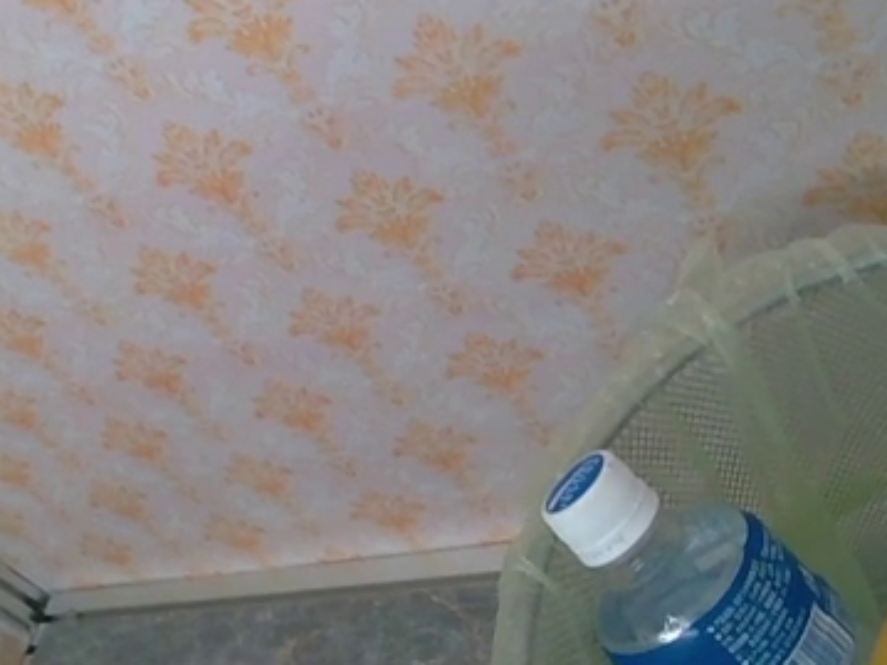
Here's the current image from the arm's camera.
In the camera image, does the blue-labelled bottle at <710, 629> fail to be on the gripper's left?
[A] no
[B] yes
[B]
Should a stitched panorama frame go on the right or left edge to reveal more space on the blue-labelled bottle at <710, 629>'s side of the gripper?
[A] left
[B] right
[B]
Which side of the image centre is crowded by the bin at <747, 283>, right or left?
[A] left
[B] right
[B]
